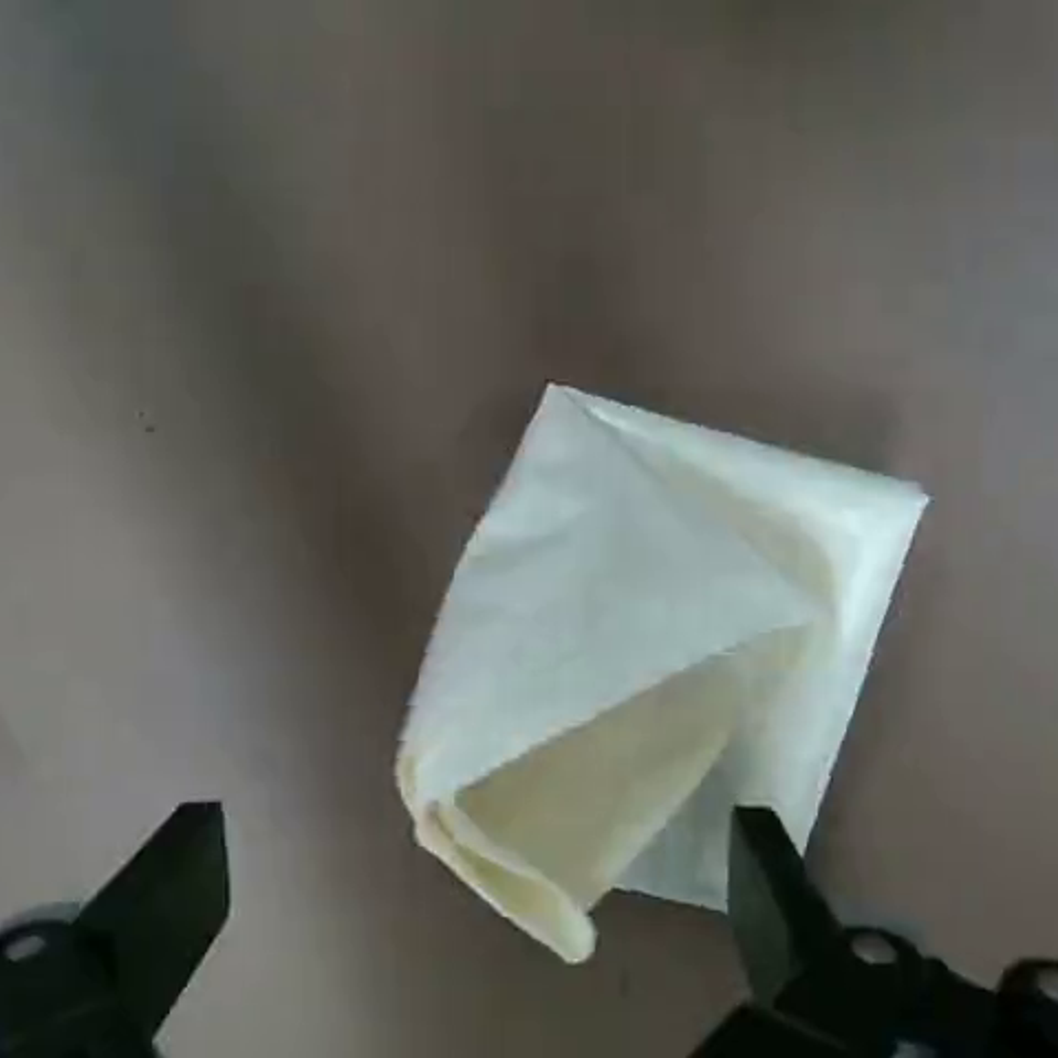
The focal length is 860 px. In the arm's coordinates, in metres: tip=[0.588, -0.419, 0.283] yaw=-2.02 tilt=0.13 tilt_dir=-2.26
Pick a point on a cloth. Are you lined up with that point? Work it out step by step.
Cloth: pixel (668, 594)
Where the gripper would land: (448, 554)
Error right in the picture ≈ 0.097 m
Error up in the picture ≈ -0.010 m
Picture right, in the arm's axes = (cos(yaw), sin(yaw)) = (cos(-2.02), sin(-2.02)) = (-0.434, -0.901)
Picture up, in the arm's axes = (-sin(yaw), cos(yaw)) = (0.901, -0.434)
Move = error right * picture right + error up * picture up = 0.097 * (-0.434, -0.901) + (-0.010) * (0.901, -0.434) = (-0.051, -0.083) m
Goal = tip + move = (0.588, -0.419) + (-0.051, -0.083) = (0.537, -0.502) m
Distance to move = sqrt((-0.051)^2 + (-0.083)^2) = 0.097 m
Lined up (within 0.02 m)? 0.097 >= 0.02, so no
